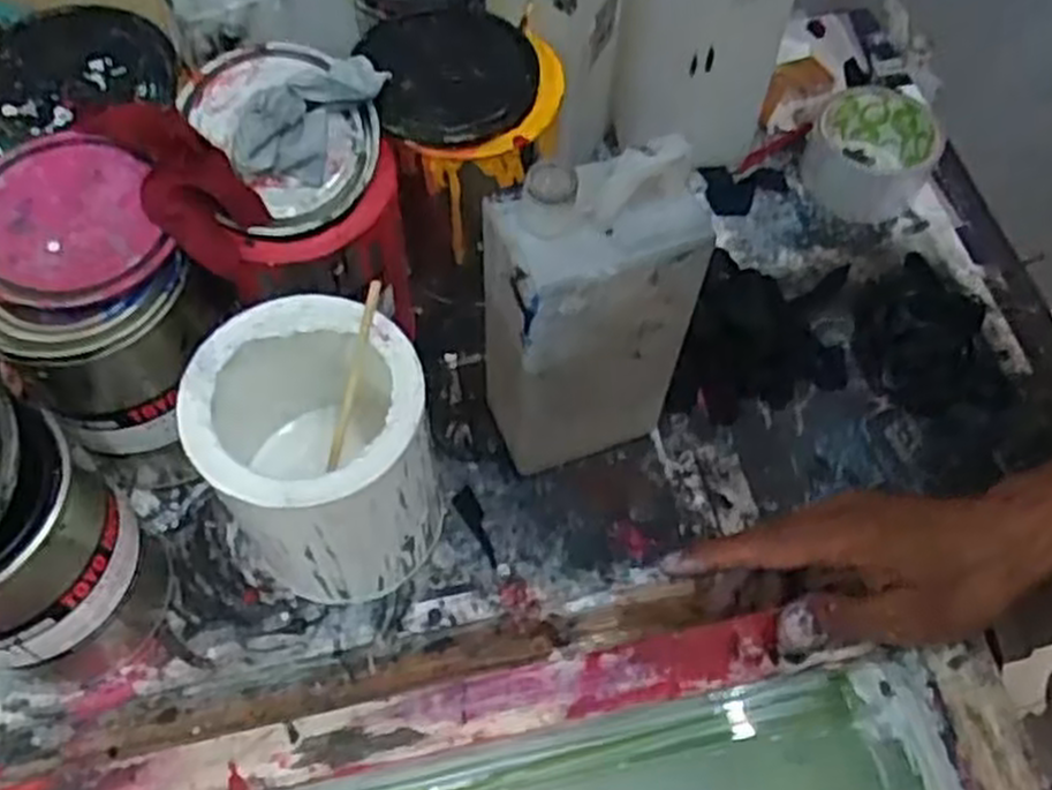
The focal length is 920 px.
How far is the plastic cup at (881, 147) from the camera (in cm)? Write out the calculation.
Edge pixels: (801, 155), (941, 155)
Real size ≈ 10.2 cm
Size in pixels = 941 - 801 = 140 px
Distance = focal length × real size / size in pixels = 920 × 10.2 / 140 = 67.0 cm
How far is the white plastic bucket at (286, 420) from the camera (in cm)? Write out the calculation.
Edge pixels: (310, 295), (310, 603)
Real size ≈ 16.3 cm
Size in pixels = 603 - 295 = 308 px
Distance = focal length × real size / size in pixels = 920 × 16.3 / 308 = 48.7 cm
